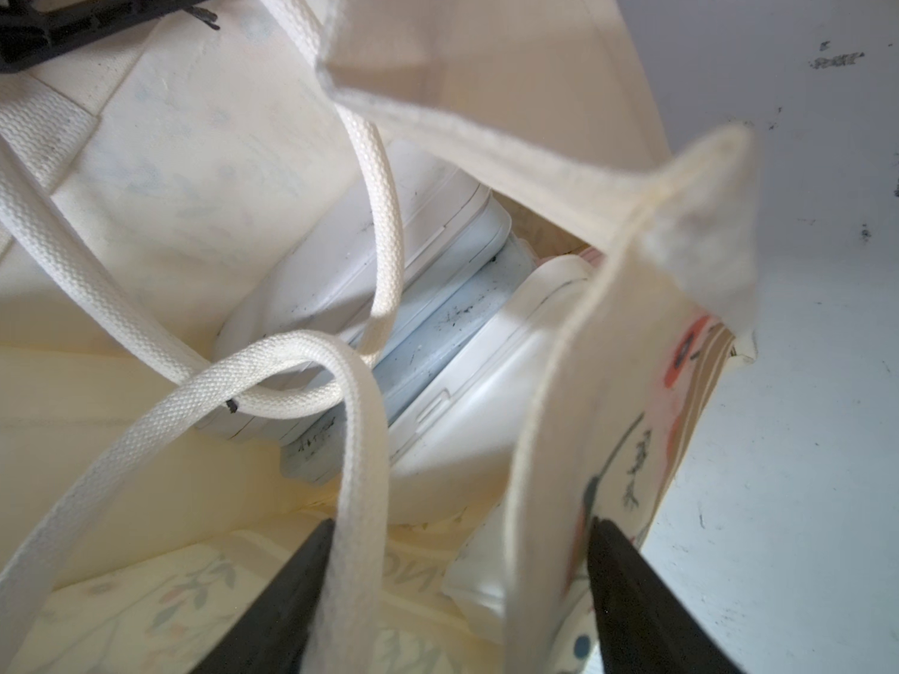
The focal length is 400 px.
fingertip distance (the pencil case located at (453, 330)) (inches): 4.7
